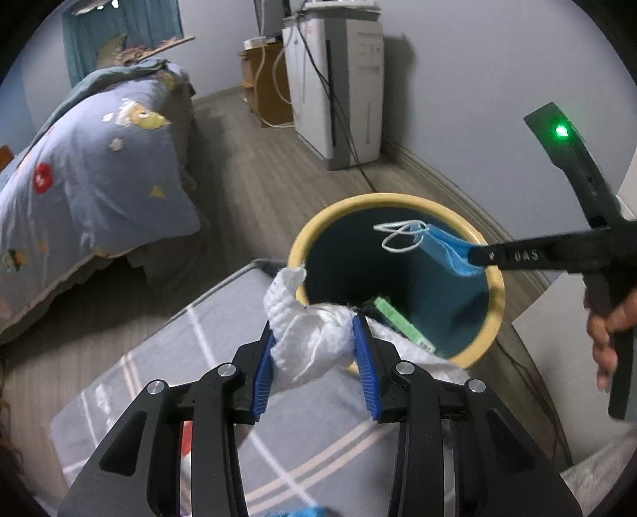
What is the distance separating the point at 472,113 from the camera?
463mm

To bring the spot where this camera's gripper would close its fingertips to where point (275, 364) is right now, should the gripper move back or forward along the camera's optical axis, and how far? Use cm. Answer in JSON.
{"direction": "back", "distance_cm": 4.0}

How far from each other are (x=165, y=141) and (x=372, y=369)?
483 millimetres

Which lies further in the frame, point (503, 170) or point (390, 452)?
point (503, 170)

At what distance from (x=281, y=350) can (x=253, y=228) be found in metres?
0.643

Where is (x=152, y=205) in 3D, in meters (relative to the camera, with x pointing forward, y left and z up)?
(0.396, 0.331, 0.114)

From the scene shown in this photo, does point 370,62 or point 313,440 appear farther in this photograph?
point 370,62

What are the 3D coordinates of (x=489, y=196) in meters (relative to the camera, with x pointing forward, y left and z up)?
(0.541, -0.472, 0.184)

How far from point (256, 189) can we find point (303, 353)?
81.1 centimetres

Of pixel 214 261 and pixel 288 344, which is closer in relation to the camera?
pixel 288 344

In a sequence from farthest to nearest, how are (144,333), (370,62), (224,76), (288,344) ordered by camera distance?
1. (224,76)
2. (370,62)
3. (144,333)
4. (288,344)

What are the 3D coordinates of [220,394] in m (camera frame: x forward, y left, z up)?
(0.061, 0.029, -0.039)

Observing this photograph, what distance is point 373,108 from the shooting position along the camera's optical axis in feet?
2.345

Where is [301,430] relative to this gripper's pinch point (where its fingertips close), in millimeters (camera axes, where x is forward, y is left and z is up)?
(59, 16, -123)

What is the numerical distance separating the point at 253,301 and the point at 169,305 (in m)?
0.418

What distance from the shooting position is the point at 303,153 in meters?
0.968

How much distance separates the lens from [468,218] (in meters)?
0.635

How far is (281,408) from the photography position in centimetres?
20.4

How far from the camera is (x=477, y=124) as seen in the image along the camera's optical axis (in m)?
0.468

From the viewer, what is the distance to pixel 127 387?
0.690ft

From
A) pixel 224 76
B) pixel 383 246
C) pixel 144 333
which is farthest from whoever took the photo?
pixel 224 76

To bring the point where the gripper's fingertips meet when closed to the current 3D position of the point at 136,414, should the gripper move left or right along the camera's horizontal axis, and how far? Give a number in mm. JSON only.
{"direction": "left", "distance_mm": 53}

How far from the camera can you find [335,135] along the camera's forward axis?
29.69 inches

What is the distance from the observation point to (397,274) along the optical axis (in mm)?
429

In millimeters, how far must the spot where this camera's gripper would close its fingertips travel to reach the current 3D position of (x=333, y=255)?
223

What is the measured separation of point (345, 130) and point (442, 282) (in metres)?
0.628

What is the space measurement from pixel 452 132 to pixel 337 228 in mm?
547
